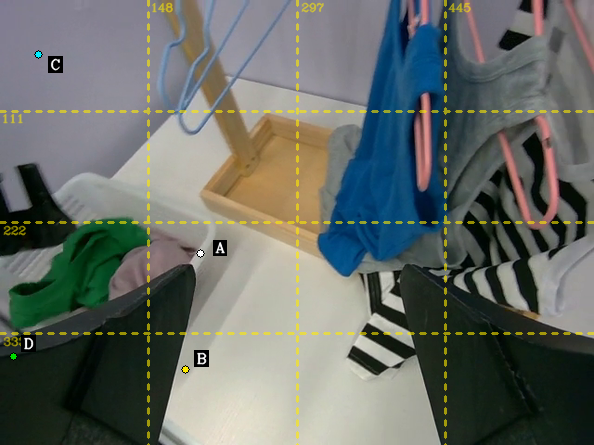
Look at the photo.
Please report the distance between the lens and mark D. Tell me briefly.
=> Maybe 60 mm.
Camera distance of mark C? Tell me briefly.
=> 649 mm from the camera.
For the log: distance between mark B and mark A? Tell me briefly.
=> About 184 mm, straight-line.
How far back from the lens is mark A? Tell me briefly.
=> Somewhere near 540 mm.
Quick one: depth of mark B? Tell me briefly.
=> Close to 557 mm.
